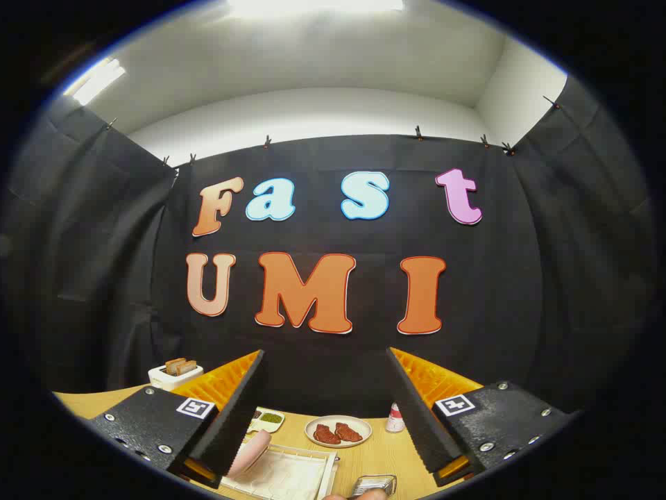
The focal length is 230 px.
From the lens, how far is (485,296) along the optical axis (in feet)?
2.091

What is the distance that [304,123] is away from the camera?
1.044m

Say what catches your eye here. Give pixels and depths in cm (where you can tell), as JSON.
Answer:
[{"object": "plate", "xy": [338, 430]}, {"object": "white tray", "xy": [284, 476]}, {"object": "toaster", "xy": [174, 375], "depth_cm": 45.1}, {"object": "wooden table", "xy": [381, 455]}]

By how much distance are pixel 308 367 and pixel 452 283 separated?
581 millimetres

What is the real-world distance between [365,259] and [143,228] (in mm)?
1034

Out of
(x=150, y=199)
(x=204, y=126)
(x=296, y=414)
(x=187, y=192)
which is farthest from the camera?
(x=204, y=126)

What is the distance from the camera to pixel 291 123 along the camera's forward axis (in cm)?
105.6

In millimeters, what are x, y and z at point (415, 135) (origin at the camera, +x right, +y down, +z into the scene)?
(373, -592, 856)

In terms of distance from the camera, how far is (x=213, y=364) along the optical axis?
0.728 m

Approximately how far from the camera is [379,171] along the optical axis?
83.1cm

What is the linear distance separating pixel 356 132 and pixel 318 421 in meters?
1.368

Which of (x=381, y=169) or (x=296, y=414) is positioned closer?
(x=296, y=414)

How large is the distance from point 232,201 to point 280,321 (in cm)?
62.1

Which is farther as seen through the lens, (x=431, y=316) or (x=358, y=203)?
(x=358, y=203)

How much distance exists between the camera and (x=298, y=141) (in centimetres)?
95.1

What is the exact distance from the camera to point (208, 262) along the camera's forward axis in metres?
0.854

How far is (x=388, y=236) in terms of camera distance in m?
0.754

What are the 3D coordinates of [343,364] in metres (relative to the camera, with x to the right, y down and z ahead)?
(0.039, 0.431, 0.658)
